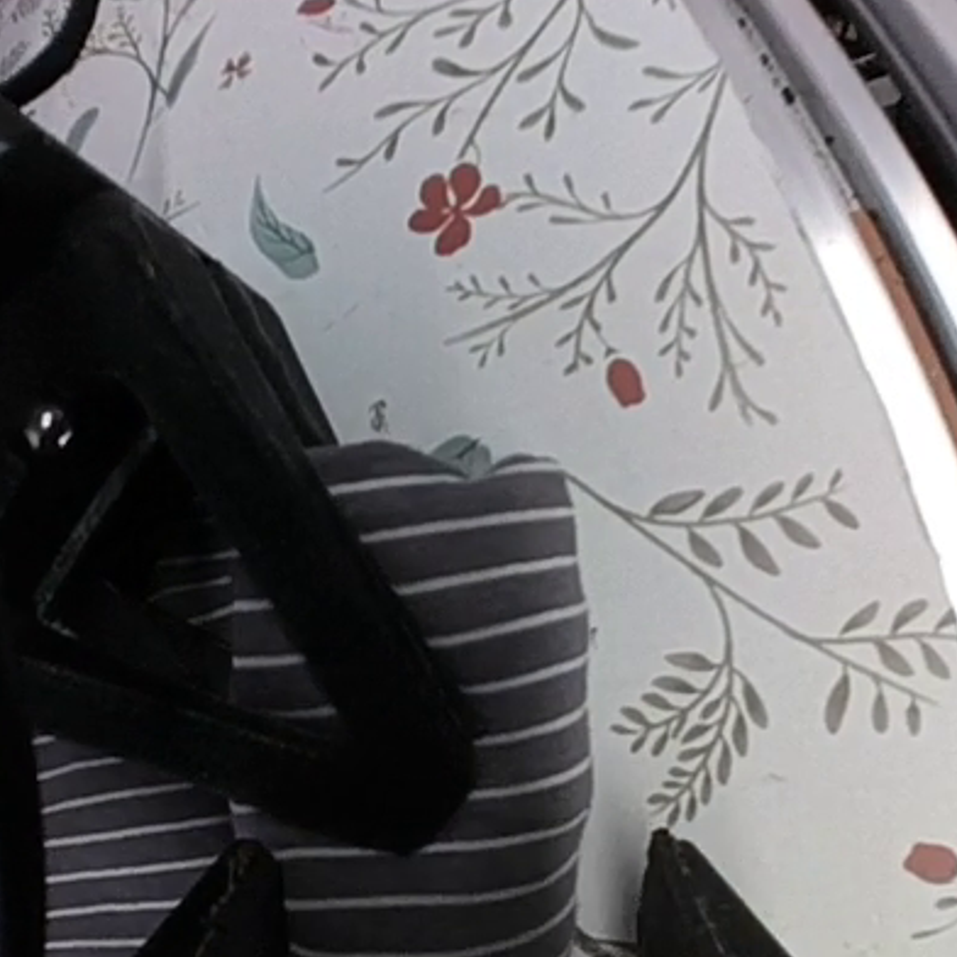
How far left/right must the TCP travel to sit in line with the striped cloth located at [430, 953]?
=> 0.4 cm left.
